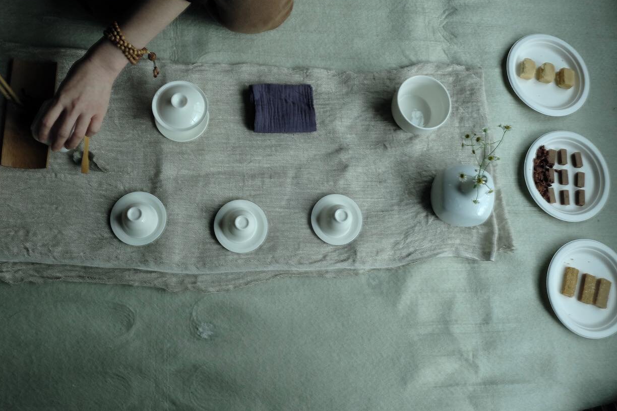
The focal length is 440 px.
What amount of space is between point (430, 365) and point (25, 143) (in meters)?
0.94

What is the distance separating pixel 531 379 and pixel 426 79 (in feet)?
2.28

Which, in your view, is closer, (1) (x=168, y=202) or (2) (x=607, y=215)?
(1) (x=168, y=202)

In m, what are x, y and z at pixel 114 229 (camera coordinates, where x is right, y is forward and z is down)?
(-0.37, 0.84, 0.05)

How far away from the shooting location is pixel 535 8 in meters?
1.21

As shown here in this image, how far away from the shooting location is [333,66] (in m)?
1.04

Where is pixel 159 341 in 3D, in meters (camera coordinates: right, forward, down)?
(-0.30, 0.88, 0.27)

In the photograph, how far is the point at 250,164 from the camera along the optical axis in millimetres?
922

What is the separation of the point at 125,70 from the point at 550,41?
1.05 m

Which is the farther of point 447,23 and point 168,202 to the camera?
point 447,23

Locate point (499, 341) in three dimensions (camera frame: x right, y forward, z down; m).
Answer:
(0.42, 0.99, 0.30)

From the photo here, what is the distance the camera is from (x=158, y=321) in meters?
0.89

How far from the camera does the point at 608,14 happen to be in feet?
4.09

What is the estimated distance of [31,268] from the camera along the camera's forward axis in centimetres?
84

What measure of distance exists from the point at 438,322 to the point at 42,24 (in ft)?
3.57

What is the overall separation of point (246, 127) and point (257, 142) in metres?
0.04

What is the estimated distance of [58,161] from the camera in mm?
858

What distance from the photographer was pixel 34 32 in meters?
0.94

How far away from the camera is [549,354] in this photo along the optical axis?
1.00 meters

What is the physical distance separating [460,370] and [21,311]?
2.96 ft

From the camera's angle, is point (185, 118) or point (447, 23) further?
point (447, 23)
